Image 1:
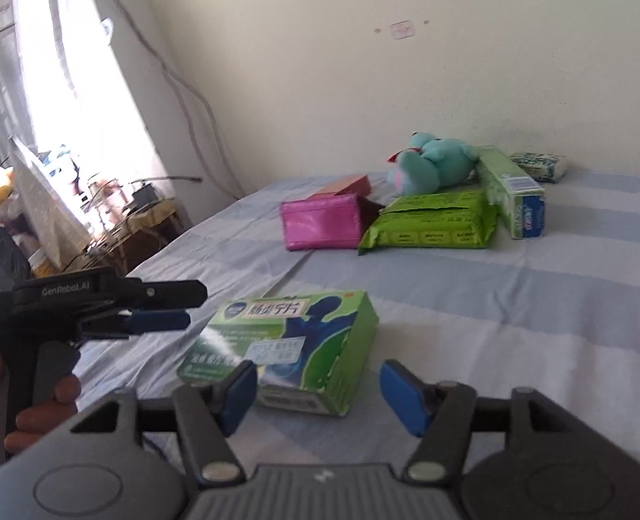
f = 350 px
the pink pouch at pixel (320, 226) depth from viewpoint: 13.4 in.
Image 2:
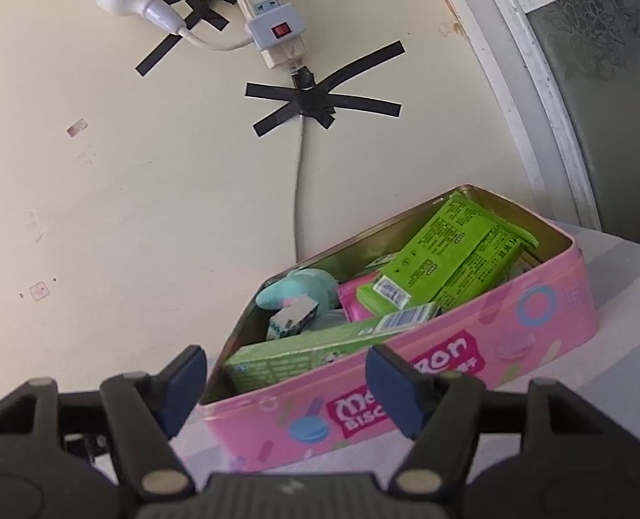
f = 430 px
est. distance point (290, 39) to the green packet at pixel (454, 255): 13.3 in.
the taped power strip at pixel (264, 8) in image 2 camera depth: 17.9 in.
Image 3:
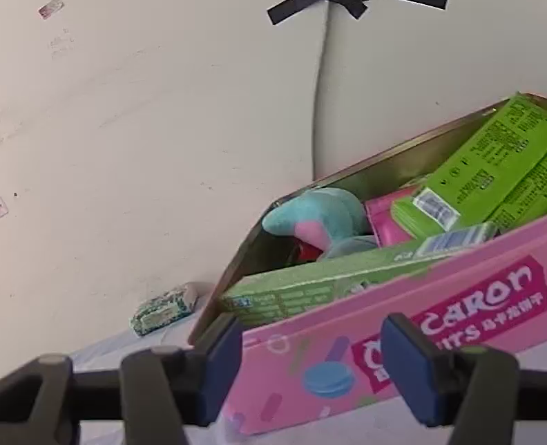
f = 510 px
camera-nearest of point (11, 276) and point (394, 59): Point (394, 59).
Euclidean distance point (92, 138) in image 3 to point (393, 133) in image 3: 13.2 in.
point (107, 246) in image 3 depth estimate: 23.2 in.
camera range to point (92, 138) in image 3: 21.7 in.
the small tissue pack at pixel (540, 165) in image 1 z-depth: 12.9 in.
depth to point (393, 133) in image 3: 21.3 in.
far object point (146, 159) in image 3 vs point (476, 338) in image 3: Point (146, 159) in image 3.
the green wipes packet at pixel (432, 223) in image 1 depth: 10.9 in.
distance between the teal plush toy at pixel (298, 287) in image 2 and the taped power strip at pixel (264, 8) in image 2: 13.3 in.
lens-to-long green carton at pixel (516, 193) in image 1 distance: 9.4 in.
